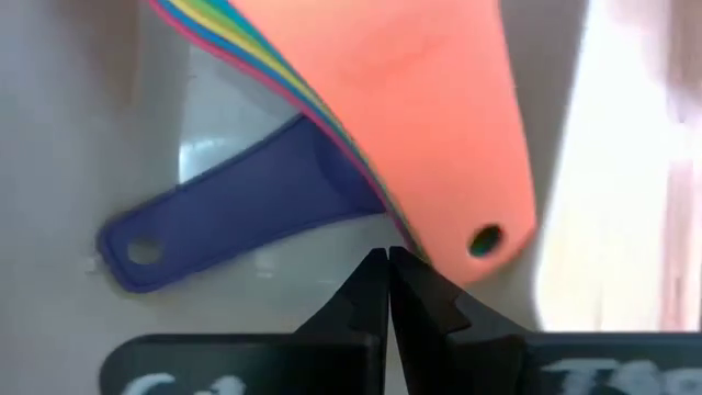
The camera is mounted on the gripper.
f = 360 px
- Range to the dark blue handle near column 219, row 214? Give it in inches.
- It's 5.3 in away.
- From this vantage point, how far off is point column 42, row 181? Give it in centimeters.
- 12.8 cm from the camera.
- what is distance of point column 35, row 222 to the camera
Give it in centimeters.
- About 13.0 cm.
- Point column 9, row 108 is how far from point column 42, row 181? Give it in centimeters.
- Roughly 2.7 cm in a straight line.
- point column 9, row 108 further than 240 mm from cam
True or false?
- False
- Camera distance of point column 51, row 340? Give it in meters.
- Somewhere near 0.135 m.
